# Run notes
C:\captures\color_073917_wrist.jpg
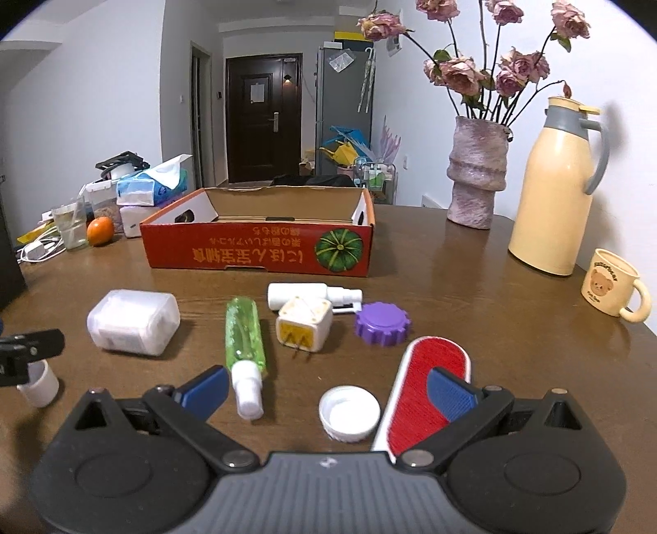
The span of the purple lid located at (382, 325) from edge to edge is 53 mm.
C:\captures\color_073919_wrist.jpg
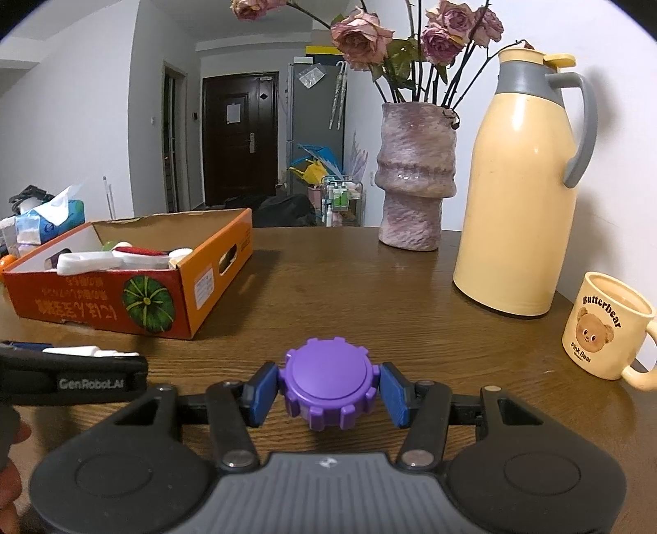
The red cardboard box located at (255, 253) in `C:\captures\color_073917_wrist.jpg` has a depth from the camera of 382 mm.
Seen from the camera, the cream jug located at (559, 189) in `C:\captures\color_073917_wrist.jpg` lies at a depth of 369 mm.
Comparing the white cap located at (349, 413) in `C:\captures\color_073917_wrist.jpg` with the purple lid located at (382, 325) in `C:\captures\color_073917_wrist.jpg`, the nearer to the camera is the white cap.
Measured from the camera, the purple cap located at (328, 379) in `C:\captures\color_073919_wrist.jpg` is 133 mm away.
